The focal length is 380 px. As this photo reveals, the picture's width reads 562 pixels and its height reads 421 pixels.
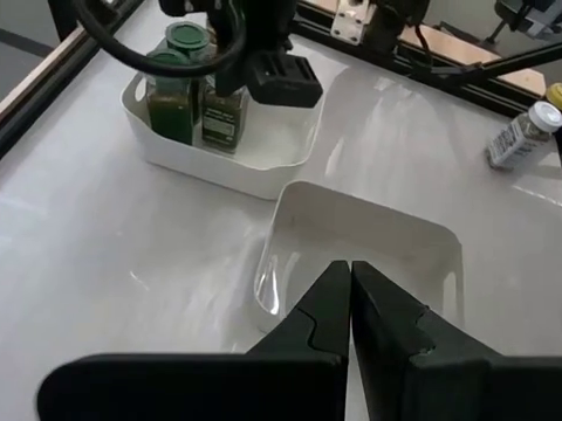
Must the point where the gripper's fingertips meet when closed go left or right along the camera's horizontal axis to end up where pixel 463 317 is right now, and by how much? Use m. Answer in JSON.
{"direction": "right", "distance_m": 0.146}

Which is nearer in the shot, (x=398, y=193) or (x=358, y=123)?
(x=398, y=193)

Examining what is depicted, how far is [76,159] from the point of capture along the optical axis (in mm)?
433

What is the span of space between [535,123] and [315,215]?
337mm

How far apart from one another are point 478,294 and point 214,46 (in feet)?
1.367

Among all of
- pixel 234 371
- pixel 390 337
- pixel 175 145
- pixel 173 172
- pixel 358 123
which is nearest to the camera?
pixel 234 371

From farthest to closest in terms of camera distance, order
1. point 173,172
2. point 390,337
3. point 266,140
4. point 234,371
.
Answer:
point 266,140 → point 173,172 → point 390,337 → point 234,371

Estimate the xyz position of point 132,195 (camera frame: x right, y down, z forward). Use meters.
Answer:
(-0.157, -0.016, 0.422)

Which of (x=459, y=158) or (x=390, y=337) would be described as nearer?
(x=390, y=337)

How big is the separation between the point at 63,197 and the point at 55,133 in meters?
0.085

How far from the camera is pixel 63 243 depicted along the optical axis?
38.3 centimetres

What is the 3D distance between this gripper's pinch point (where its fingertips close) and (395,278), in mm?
342

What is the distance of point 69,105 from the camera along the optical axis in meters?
0.467

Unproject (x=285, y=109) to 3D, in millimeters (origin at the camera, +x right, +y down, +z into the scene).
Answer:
(7, -132, 497)

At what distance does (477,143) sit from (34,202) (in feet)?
1.954

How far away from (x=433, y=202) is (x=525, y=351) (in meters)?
0.210

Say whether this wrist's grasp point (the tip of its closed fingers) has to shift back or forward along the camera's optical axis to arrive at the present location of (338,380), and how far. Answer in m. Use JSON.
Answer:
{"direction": "back", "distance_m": 0.071}

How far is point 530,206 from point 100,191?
0.576 metres

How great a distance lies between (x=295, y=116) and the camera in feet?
1.632

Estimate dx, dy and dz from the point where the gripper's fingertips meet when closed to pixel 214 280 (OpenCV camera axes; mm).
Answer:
(-87, 50, 284)

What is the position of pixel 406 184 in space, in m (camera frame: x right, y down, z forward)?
(0.173, -0.036, 0.506)

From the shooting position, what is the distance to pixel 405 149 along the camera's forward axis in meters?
0.540

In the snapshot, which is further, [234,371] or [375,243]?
[375,243]

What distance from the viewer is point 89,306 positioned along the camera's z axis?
14.11 inches

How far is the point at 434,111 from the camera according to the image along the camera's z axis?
0.597 metres

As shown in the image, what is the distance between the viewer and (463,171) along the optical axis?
0.541 m

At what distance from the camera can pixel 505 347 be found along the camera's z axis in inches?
16.15
